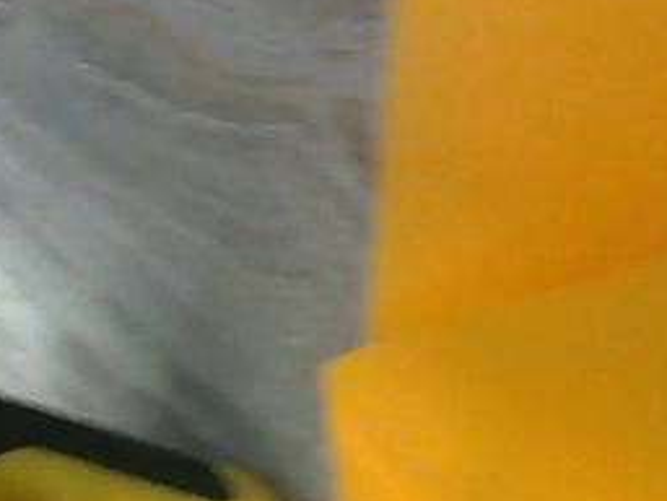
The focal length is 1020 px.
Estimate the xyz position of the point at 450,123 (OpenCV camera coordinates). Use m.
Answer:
(0.012, -0.013, 0.103)

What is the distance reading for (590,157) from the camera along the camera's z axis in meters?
0.087

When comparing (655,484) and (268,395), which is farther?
(268,395)

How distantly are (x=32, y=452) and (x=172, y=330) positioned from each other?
35 millimetres

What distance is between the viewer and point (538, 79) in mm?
92

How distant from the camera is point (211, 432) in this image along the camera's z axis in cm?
15.0

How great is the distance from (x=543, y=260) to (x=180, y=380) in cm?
7.7

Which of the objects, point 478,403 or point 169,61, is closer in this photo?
point 478,403

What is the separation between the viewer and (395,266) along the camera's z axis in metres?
0.113

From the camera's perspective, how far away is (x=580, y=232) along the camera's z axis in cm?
8.9

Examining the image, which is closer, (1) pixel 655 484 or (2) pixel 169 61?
(1) pixel 655 484

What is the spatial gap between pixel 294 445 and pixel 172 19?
0.195ft

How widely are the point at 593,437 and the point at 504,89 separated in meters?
0.034

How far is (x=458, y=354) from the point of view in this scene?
9.7cm

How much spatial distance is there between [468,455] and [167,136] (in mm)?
70

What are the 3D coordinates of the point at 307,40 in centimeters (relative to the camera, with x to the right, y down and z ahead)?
(-0.3, -2.5, 11.8)

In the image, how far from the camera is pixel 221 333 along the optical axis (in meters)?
0.143

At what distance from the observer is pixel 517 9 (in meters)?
0.093

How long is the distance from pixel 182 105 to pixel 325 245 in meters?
0.033

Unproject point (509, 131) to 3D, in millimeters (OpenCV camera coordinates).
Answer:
(17, -11, 96)

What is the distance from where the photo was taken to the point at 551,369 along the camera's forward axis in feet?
0.289
